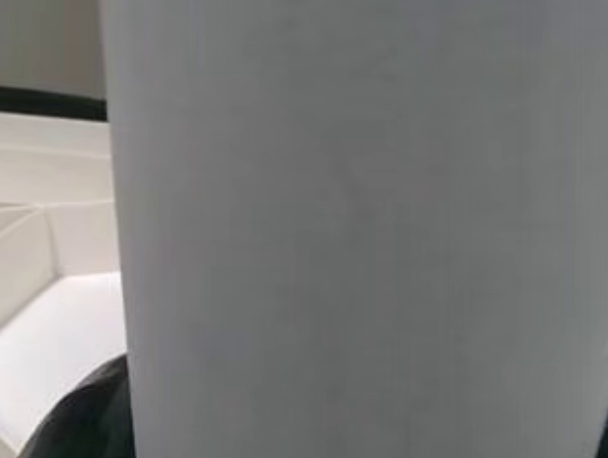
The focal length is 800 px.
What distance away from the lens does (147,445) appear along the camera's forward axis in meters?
0.060

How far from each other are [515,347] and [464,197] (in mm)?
10

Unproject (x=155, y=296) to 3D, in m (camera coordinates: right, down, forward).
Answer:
(-0.011, 0.005, 0.057)

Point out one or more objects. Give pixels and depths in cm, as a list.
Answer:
- leg (391,219): 5.0 cm

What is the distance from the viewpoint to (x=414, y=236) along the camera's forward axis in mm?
50

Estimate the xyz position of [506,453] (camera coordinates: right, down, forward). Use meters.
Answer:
(0.013, 0.015, 0.054)

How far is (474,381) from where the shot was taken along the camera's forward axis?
0.169 feet

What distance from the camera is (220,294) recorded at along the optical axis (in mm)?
53

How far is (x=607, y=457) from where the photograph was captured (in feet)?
0.209

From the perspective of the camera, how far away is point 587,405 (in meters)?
0.057

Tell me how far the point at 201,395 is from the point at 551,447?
0.024 meters

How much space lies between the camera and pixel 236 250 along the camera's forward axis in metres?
0.052

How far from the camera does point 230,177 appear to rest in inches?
2.03

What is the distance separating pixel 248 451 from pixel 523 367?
19 mm
